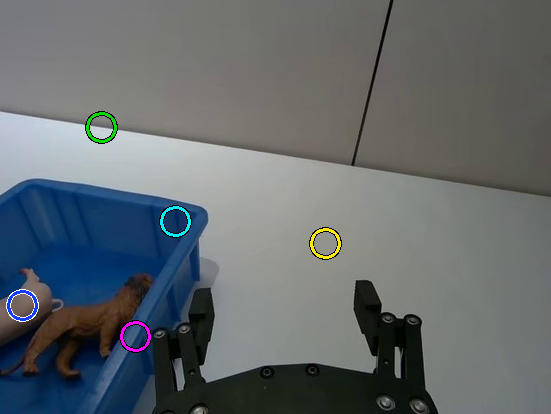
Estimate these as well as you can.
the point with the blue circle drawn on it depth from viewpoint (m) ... 0.255
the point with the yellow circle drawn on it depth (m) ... 0.379
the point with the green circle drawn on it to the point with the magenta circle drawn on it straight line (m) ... 0.451
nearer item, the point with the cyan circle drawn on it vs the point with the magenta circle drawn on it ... point with the magenta circle drawn on it
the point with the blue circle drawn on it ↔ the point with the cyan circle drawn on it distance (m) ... 0.130
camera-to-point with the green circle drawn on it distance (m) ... 0.551
